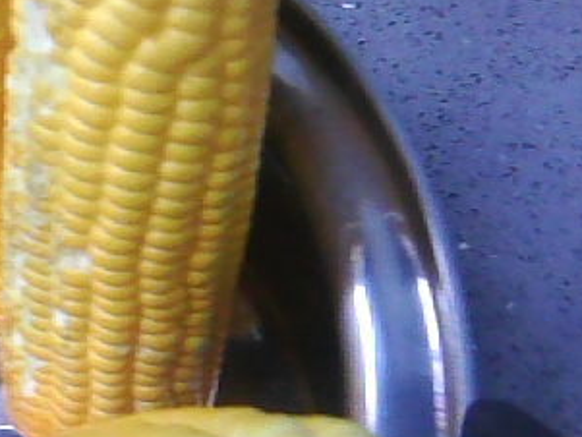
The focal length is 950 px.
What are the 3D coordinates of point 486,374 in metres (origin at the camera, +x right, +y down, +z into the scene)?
(0.058, 0.047, 0.301)

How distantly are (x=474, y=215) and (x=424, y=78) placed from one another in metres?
0.06

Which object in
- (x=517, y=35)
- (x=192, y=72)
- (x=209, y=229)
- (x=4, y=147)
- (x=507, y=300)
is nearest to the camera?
(x=192, y=72)

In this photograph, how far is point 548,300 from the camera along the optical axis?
31.4cm

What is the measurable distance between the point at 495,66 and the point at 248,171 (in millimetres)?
209

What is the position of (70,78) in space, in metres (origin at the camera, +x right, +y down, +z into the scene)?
(-0.036, -0.023, 0.157)

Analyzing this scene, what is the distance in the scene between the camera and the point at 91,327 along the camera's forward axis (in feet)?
0.61

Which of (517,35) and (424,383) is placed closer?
(424,383)

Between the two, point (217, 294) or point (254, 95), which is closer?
point (254, 95)

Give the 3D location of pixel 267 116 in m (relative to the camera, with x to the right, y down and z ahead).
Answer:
(-0.005, -0.019, 0.184)

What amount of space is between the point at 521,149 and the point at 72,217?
0.684 feet

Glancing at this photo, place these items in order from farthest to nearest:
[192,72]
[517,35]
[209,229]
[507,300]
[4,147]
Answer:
[517,35] → [507,300] → [4,147] → [209,229] → [192,72]

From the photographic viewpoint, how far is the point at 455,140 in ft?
1.14

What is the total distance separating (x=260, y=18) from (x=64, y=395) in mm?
92

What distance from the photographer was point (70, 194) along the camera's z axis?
0.17m

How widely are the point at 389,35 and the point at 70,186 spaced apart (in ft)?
0.74

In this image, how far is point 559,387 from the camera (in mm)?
299

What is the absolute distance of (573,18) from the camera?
1.216ft

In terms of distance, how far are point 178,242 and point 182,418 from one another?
0.06 meters

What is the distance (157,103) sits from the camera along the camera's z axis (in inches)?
6.10

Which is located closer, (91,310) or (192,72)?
(192,72)

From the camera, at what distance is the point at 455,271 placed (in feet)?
0.56

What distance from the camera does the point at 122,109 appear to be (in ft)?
0.51
